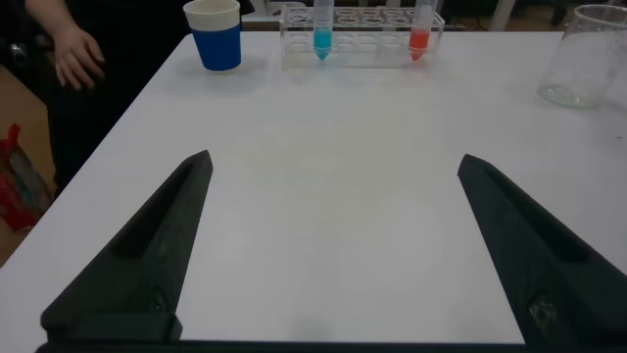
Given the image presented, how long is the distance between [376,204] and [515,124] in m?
0.234

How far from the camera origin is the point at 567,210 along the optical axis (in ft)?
0.953

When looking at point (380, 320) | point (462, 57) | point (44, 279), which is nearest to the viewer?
point (380, 320)

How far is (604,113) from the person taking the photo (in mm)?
408

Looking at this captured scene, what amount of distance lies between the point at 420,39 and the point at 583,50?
0.195 m

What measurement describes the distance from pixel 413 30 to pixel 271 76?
22.2cm

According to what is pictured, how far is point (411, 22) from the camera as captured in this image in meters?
0.475

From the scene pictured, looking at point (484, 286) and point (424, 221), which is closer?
point (484, 286)

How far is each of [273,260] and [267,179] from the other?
0.302 ft

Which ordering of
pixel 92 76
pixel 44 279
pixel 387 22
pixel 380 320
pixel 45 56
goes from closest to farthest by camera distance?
pixel 380 320 < pixel 44 279 < pixel 387 22 < pixel 92 76 < pixel 45 56

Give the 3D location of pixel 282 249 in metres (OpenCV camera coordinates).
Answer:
(-0.021, 0.061, 0.260)

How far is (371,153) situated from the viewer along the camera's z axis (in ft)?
1.144

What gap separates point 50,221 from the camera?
282mm

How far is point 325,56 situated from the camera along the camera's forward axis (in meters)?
0.493

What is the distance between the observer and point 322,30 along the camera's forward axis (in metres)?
0.459

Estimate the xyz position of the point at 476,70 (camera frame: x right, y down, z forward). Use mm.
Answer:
(266, -166, 497)

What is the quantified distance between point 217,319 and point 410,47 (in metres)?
0.452

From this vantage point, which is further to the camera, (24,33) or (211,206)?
(24,33)

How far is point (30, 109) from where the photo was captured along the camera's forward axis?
5.618 feet

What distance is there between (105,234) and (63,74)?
0.669m

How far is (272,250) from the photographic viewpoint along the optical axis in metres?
0.260

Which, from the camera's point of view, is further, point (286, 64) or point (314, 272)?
point (286, 64)

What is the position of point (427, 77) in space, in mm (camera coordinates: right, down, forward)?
(181, -148, 477)
